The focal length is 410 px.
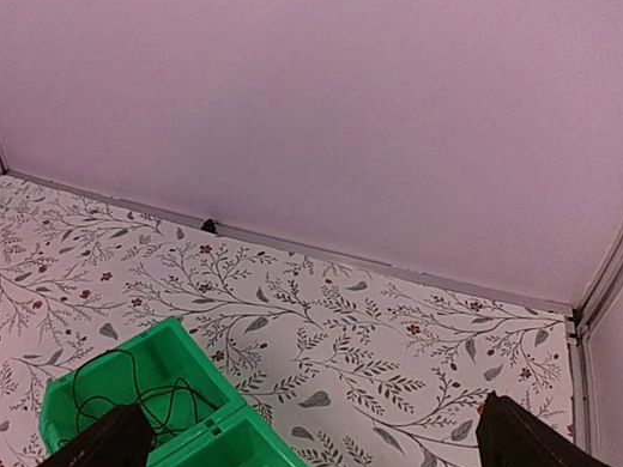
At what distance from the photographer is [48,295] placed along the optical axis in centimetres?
47.8

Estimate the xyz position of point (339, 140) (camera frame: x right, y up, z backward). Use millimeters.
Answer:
(33, 109, -470)

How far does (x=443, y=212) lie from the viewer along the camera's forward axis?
478mm

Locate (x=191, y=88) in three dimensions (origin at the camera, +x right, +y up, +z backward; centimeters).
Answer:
(-15.7, 18.9, -49.3)

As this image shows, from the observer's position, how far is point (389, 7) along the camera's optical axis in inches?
14.10

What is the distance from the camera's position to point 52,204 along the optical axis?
64.6cm

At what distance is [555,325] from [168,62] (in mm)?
603

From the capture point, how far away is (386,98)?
41.9cm

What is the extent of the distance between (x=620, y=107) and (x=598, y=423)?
35.7cm

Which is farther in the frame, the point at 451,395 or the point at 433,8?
the point at 451,395

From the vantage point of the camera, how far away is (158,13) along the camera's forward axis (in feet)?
1.443

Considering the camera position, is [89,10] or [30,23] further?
[30,23]

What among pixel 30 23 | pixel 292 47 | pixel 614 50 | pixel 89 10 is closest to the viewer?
pixel 614 50

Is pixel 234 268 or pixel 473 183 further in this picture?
pixel 234 268

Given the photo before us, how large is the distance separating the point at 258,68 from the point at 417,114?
0.624 feet

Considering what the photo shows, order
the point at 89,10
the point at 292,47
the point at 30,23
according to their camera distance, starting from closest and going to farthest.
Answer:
the point at 292,47 < the point at 89,10 < the point at 30,23

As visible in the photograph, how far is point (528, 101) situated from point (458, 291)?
0.253 metres

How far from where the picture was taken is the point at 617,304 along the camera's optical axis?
0.414 metres

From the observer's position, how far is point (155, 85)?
509 mm

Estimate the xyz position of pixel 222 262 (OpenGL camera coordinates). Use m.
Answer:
(-0.119, -0.040, -0.538)

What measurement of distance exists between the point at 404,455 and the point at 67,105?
0.704 m

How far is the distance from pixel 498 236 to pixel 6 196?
873 millimetres

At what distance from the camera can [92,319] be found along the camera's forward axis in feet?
1.482
